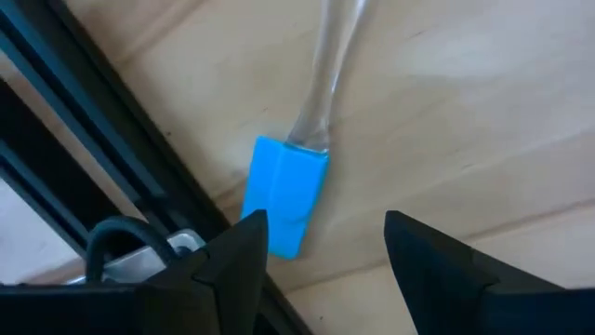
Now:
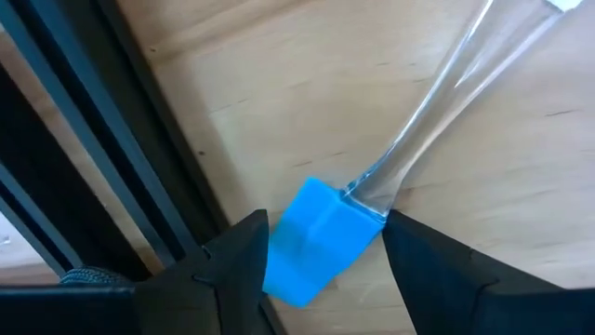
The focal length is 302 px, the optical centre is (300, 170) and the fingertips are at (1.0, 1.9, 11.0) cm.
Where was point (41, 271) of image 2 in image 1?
[77, 266]
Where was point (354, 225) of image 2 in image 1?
[303, 166]
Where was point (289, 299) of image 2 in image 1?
[274, 250]
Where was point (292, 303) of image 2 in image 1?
[278, 254]
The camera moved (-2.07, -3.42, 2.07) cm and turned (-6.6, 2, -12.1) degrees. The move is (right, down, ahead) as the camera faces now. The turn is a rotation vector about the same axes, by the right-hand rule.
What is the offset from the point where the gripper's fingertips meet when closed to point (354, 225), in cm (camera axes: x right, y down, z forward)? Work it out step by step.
In image 1: (303, 166)
Lens distortion: small
Without the rotation = (303, 166) rotated by (6.6, -2, 12.1) degrees = (297, 131)
Disparity in y = 131 - 225 = -94 px
Pixels from centre = 131 - 170 = -39 px
Depth = (focal length * move down - pixels from centre * move ahead) / disparity = (302 * (-3.42) - (-39) * 2.07) / (-94) = (-1032.84 - (-80.73)) / (-94) = -952.11 / (-94) = 10.1 cm
Right of the camera = (x - centre x) * depth / focal length = (354 - 300) * 10.1 / 302 = 1.8 cm
Down from the camera = (y - centre y) * depth / focal length = (225 - 170) * 10.1 / 302 = 1.8 cm
Offset = (right, down, depth) - fingertips = (1.8, 1.8, 10.1) - (1.0, 1.9, 11.0) = (0.8, -0.1, -0.9) cm
Between the fingers? yes
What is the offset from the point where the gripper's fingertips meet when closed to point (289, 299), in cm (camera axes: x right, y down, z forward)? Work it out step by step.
In image 1: (274, 250)
Lens distortion: small
Without the rotation = (274, 250) rotated by (6.6, -2, 12.1) degrees = (252, 206)
Disparity in y = 206 - 299 = -93 px
Pixels from centre = 206 - 170 = 36 px
Depth = (focal length * move down - pixels from centre * move ahead) / disparity = (302 * (-3.42) - 36 * 2.07) / (-93) = (-1032.84 - 74.52) / (-93) = -1107.36 / (-93) = 11.9 cm
Right of the camera = (x - centre x) * depth / focal length = (289 - 300) * 11.9 / 302 = -0.4 cm
Down from the camera = (y - centre y) * depth / focal length = (299 - 170) * 11.9 / 302 = 5.1 cm
Offset = (right, down, depth) - fingertips = (-0.4, 5.1, 11.9) - (1.0, 1.9, 11.0) = (-1.4, 3.2, 0.9) cm
Between the fingers? no
